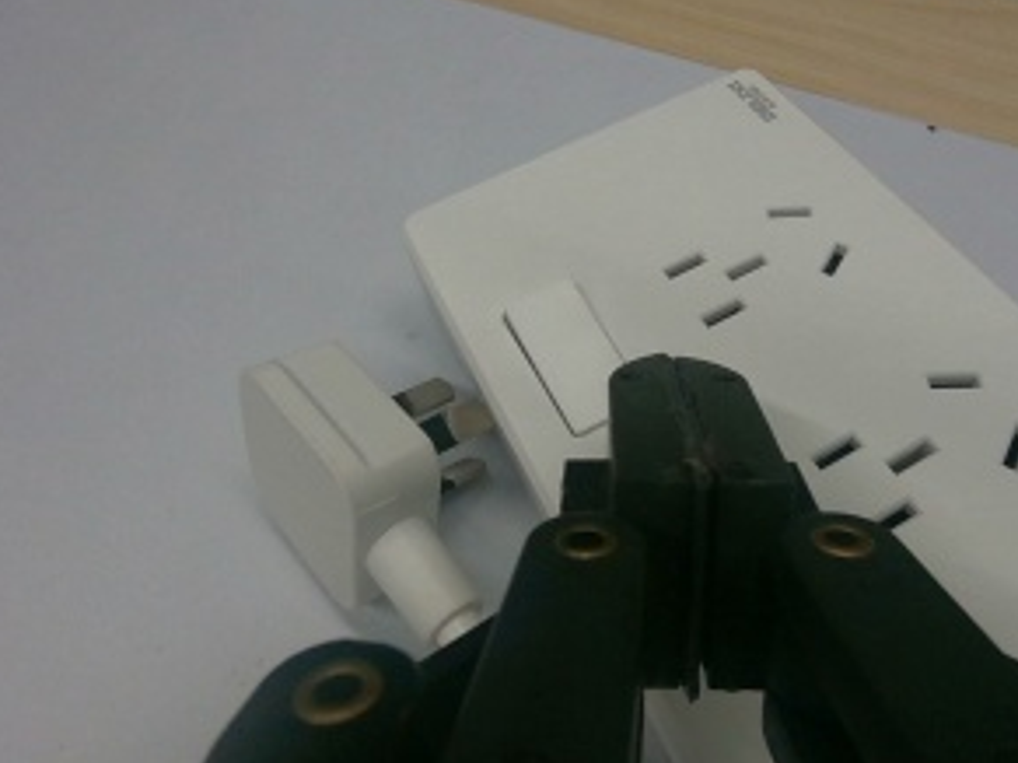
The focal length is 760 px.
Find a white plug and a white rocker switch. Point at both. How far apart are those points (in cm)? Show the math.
White plug: pixel (337, 467), depth ≈ 11.0 cm
White rocker switch: pixel (564, 355), depth ≈ 12.8 cm
Difference in the image plane ≈ 3.6 cm
Depth difference = 12.8 - 11.0 = 1.8 cm
Total distance = √(difference in the image plane² + depth difference²) = √(3.6² + 1.8²) = 4.0 cm
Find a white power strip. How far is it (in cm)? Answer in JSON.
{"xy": [914, 309], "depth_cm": 12.8}
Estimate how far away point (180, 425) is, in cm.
16.0
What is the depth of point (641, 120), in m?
0.160
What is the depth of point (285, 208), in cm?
19.3
